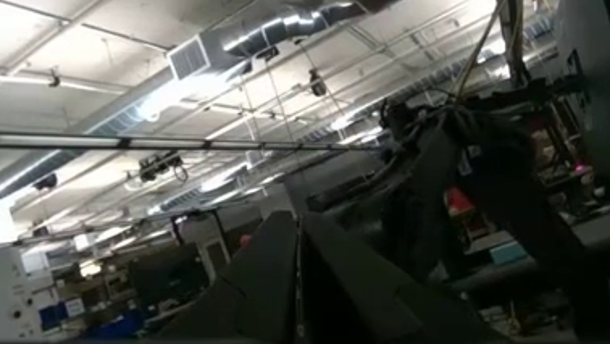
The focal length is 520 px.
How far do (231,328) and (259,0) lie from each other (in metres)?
3.96

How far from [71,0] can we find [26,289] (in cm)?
290.3

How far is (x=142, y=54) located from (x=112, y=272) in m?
2.21

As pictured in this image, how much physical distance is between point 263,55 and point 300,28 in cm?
43.5

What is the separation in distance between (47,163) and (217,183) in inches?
64.54

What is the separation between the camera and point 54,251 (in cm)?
488.3

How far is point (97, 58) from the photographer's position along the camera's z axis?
3.65 metres

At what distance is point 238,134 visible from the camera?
5433mm

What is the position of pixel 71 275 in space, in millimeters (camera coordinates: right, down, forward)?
(-2220, 985, 4814)

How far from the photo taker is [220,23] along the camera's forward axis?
3859 millimetres

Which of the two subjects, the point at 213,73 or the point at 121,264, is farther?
the point at 121,264

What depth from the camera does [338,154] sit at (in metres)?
5.23

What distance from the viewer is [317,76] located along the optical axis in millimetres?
5200

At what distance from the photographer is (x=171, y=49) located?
3947 mm

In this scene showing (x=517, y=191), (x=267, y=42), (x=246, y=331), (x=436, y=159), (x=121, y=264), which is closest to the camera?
(x=246, y=331)

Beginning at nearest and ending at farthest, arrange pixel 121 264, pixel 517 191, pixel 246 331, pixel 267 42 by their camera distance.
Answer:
pixel 246 331
pixel 517 191
pixel 267 42
pixel 121 264

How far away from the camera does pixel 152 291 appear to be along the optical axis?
466.6 cm

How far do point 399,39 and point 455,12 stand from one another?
55.6 cm

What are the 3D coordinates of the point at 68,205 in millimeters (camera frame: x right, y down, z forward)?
(-2440, 353, 5183)

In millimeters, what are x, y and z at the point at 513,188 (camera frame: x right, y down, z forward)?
(201, 15, 532)

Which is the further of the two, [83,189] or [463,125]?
[83,189]

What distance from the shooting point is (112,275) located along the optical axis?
15.986 ft

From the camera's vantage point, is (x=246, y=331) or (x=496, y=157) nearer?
(x=246, y=331)
